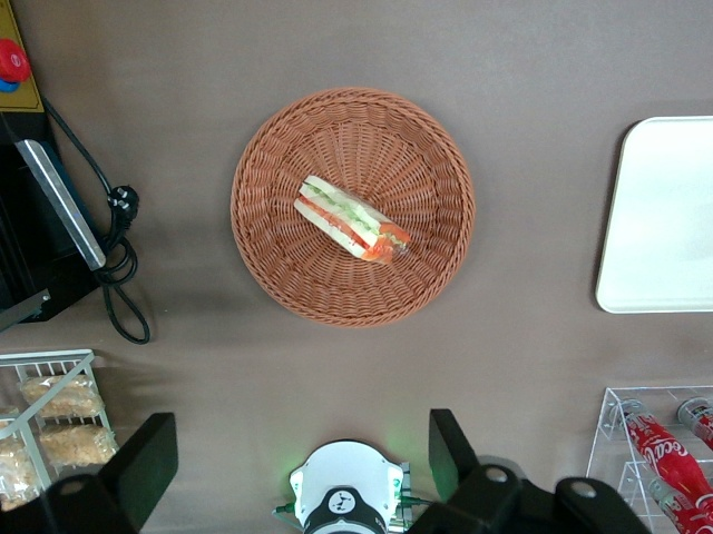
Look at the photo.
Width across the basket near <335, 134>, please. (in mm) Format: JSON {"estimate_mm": 292}
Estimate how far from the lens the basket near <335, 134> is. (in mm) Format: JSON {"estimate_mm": 530}
